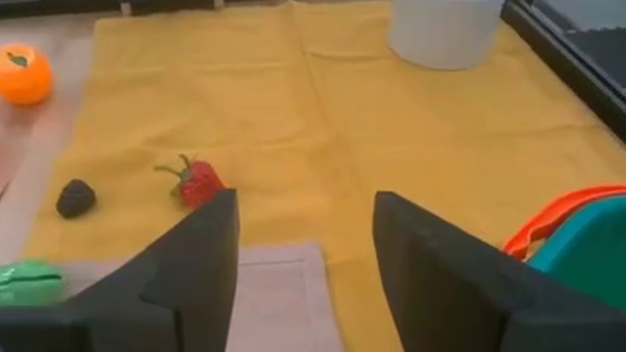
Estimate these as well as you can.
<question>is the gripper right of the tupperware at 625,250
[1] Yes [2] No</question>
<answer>2</answer>
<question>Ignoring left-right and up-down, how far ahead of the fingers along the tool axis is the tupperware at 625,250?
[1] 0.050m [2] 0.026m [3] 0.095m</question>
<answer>3</answer>
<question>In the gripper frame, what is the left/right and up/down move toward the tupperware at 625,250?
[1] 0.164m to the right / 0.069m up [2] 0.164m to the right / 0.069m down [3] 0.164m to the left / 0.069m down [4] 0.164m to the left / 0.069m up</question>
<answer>2</answer>
